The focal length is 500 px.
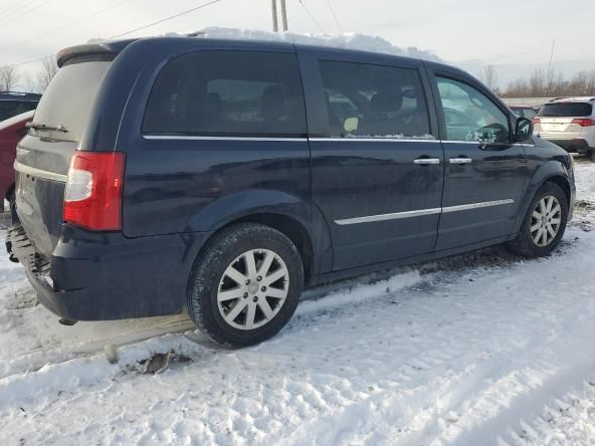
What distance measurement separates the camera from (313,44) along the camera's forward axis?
340 centimetres

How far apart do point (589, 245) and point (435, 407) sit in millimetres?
3728

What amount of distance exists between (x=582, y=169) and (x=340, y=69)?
34.6 feet

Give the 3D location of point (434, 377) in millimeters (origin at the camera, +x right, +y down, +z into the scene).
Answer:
(734, 826, 2690)

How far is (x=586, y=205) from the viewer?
7.40 m

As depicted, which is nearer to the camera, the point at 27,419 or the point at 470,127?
the point at 27,419

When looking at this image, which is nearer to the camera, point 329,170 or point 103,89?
point 103,89

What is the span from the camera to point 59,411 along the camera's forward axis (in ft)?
7.97

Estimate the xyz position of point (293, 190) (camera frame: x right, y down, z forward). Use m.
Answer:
(-0.02, -0.20, 3.13)

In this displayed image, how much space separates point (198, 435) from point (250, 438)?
24 cm

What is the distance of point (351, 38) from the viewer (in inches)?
153

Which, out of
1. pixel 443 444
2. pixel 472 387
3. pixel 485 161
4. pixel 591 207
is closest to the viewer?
pixel 443 444

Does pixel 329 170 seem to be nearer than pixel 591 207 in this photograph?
Yes

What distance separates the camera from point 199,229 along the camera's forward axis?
2.77m

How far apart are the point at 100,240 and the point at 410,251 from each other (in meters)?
2.29

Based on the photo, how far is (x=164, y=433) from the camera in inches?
89.4

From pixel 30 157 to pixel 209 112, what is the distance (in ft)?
3.92

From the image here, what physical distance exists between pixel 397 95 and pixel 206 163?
5.52 feet

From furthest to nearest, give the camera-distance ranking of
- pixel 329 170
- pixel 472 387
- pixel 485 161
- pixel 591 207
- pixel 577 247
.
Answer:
1. pixel 591 207
2. pixel 577 247
3. pixel 485 161
4. pixel 329 170
5. pixel 472 387

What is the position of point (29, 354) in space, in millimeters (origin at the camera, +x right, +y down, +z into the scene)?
(-1555, 762, 2923)

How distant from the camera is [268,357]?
2971 millimetres

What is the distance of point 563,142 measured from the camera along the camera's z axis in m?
13.1

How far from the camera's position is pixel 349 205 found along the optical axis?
3394mm
